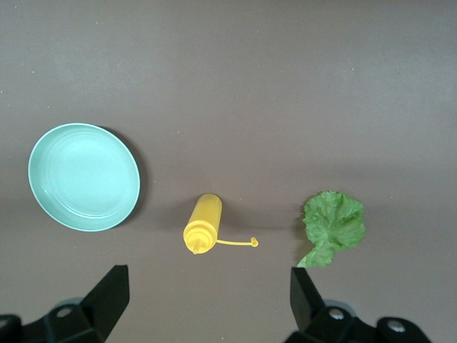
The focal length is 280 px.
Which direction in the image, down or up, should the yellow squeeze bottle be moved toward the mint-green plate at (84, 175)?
Up
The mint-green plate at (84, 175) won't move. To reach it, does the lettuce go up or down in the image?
Up
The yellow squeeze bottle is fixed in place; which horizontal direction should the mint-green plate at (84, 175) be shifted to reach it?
Right
